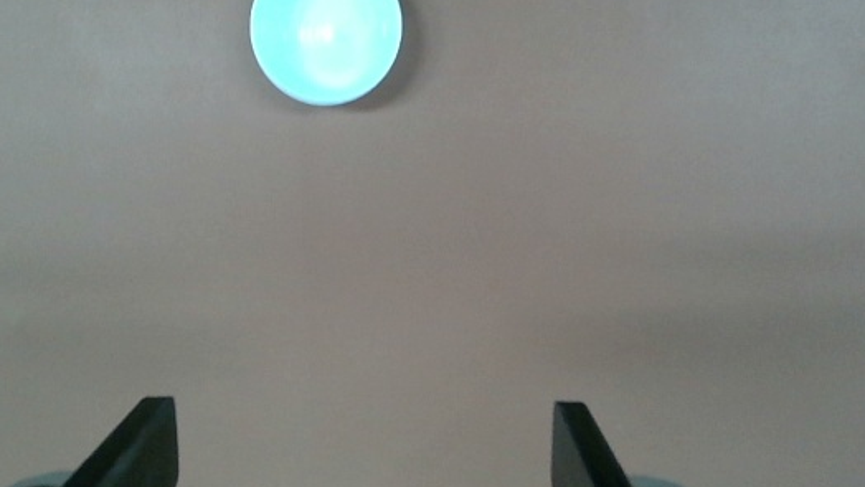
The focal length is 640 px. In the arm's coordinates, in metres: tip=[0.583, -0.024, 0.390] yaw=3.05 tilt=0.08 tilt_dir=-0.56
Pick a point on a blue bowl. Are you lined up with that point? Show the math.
Blue bowl: at (327, 14)
Going straight down, the gripper lands at: (429, 216)
Gap right in the image ≈ -0.082 m
Gap up in the image ≈ 0.171 m
Image right, in the arm's axes = (cos(yaw), sin(yaw)) = (cos(3.05), sin(3.05)) = (-0.996, 0.091)
Image up, in the arm's axes = (-sin(yaw), cos(yaw)) = (-0.091, -0.996)
Move = gap right × image right + gap up × image up = -0.082 × (-0.996, 0.091) + 0.171 × (-0.091, -0.996) = (0.066, -0.178) m
Goal = tip + move = (0.583, -0.024) + (0.066, -0.178) = (0.649, -0.202) m
Length of the move = √(0.066² + (-0.178)²) = 0.190 m
Lined up (within 0.02 m)? 0.190 ≥ 0.02, so no
